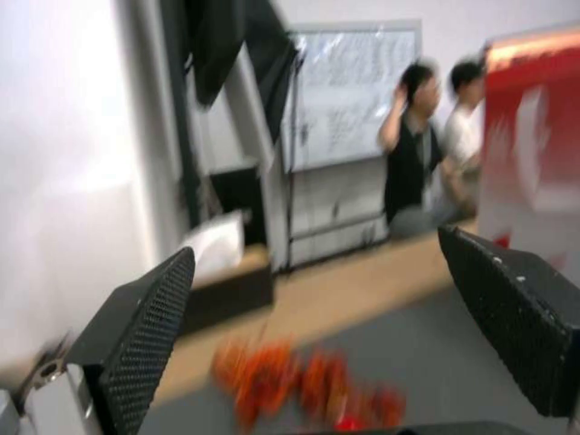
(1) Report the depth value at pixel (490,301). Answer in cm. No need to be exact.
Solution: About 9 cm from the camera.
